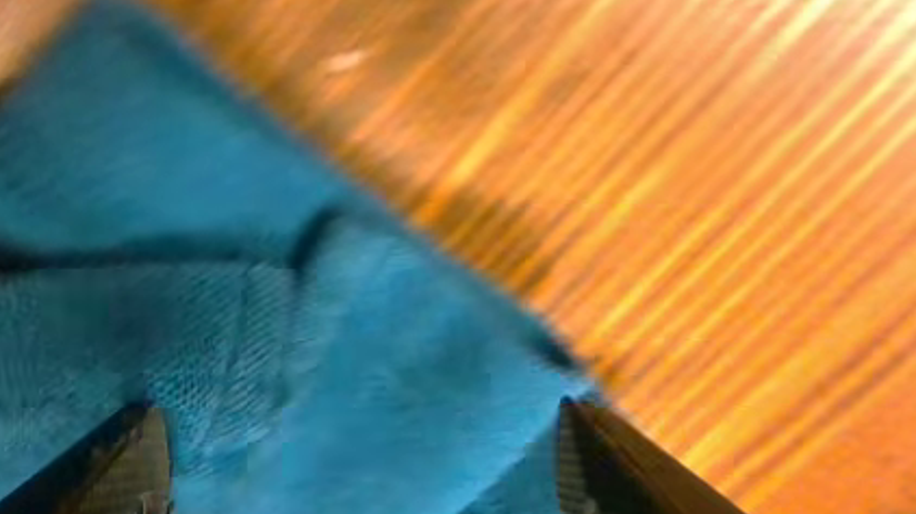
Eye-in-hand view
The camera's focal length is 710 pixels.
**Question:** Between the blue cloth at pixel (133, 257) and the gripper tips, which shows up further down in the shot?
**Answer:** the gripper tips

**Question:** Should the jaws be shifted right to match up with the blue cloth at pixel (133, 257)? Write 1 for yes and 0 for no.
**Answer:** 0

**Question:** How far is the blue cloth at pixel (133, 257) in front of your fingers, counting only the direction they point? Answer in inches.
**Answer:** 1.0 inches

